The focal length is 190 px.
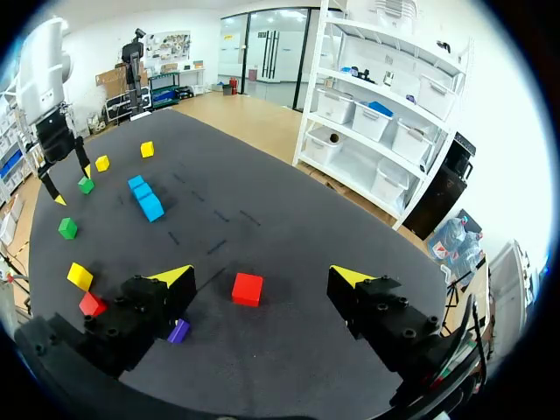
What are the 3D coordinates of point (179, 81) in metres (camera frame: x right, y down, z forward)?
(-1.708, -2.360, 2.697)

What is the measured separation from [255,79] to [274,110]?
100.8 cm

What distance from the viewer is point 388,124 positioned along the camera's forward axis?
124.6 centimetres

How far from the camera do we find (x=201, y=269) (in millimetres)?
226

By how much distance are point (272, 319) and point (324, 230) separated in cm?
16.8

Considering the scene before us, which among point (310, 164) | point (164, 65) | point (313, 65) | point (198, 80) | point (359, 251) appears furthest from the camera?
point (198, 80)

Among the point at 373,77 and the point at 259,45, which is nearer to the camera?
the point at 373,77

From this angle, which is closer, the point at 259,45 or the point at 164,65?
the point at 164,65

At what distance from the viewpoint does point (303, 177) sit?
0.395 meters

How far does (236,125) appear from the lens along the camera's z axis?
2.235 metres

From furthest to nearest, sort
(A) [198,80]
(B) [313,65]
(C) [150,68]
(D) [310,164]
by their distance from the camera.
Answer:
(A) [198,80] > (C) [150,68] > (D) [310,164] > (B) [313,65]

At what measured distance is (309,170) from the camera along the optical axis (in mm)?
1663

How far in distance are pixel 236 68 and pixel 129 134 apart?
3621 mm

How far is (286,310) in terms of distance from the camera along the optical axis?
201 millimetres

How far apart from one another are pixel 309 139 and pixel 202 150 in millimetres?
1231

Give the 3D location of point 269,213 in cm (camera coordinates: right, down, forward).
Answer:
(0.1, 1.5, 31.3)

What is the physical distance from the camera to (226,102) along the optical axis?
293.6cm

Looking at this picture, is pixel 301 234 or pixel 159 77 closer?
pixel 301 234

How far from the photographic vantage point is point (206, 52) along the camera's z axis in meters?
2.680

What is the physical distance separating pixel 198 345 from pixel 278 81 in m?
3.630

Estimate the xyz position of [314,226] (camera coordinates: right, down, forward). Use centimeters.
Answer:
(7.7, 3.7, 30.3)

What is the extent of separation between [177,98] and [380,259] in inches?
147.61

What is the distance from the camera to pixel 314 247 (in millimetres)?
273
